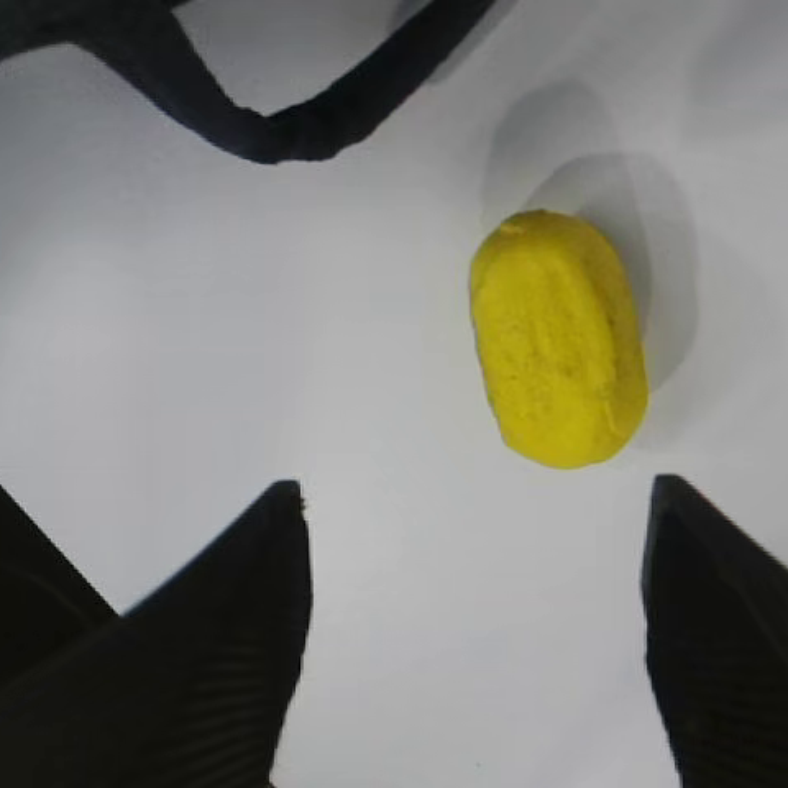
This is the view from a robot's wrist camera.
From the image, the width of the lemon is estimated at 0.041 metres.
Measured end to end, the lemon is approximately 0.066 metres.
The distance separating the strap @ column 278, row 128 and the lemon @ column 557, row 339 is roughly 0.080 metres.
